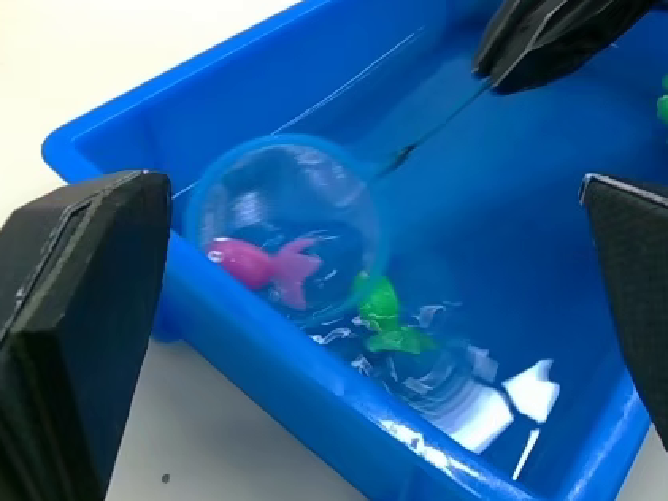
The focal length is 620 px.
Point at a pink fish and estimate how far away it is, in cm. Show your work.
Position in the image: (257, 268)
Opposite edges: (212, 241), (309, 276)
Apparent size = √((309 − 212)² + (276 − 241)²) = 103 px
Physical size ≈ 3.7 cm
Depth = focal length × physical size ÷ apparent size = 620 × 3.7 ÷ 103 = 22.3 cm
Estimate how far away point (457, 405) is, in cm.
20.2
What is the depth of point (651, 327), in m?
0.08
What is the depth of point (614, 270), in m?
0.09
